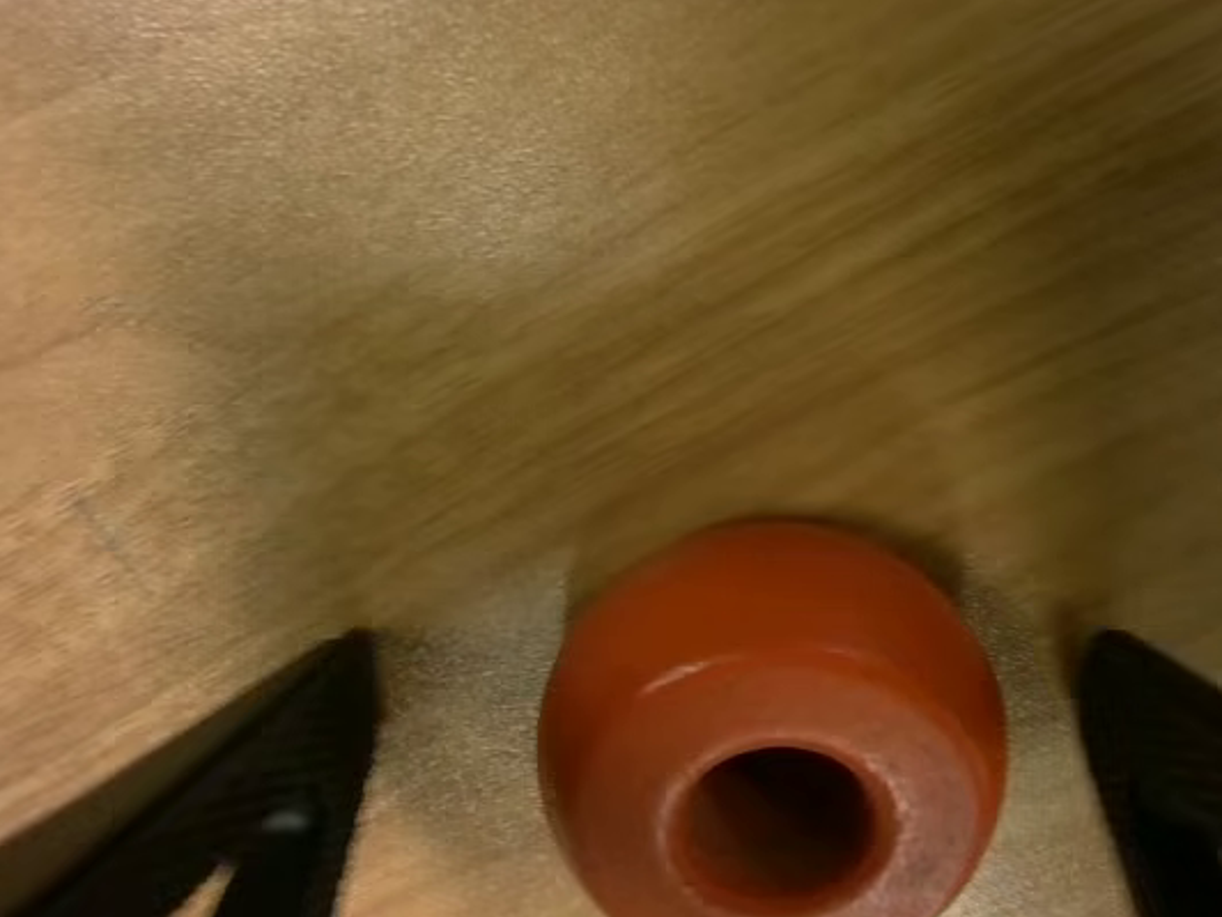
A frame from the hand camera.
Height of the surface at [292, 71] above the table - 0 centimeters
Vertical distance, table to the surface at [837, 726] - 2 centimeters
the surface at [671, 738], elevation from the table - 2 centimeters
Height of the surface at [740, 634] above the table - 2 centimeters
